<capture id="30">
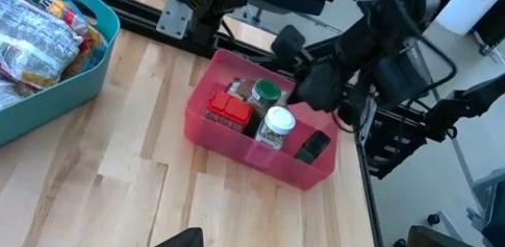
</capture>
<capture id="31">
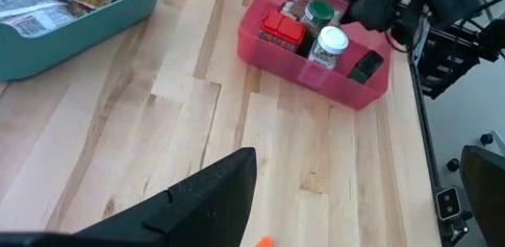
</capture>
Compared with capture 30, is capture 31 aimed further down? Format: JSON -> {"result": "yes"}
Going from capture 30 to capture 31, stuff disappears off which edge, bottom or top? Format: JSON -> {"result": "top"}
